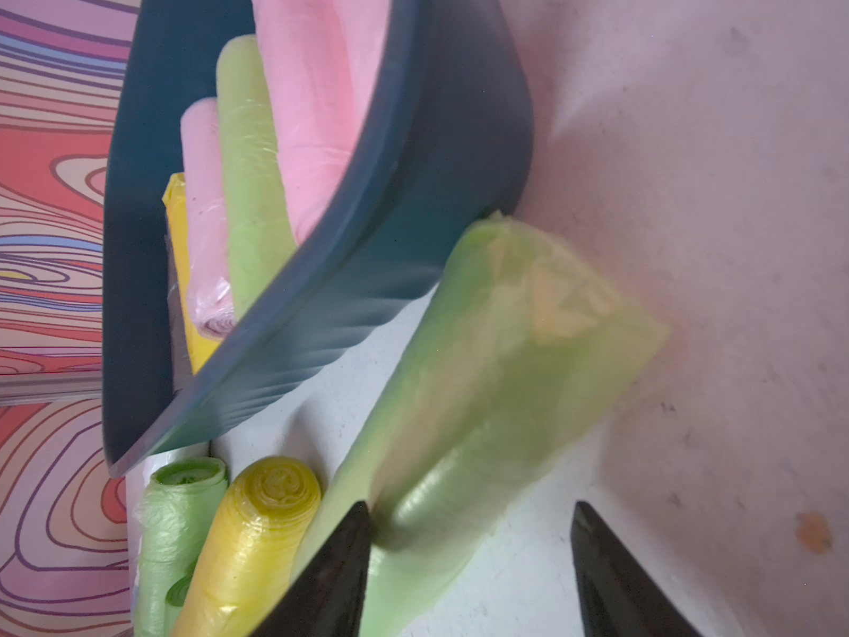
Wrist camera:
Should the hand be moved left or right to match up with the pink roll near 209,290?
Left
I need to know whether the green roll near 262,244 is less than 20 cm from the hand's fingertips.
Yes
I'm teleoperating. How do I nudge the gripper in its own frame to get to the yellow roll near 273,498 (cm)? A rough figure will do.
Left by 10 cm; down by 7 cm; forward by 6 cm
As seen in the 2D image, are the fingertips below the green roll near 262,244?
Yes
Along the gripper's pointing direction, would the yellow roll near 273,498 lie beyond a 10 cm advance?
No
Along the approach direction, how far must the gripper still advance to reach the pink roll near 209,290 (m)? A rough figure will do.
0.10 m
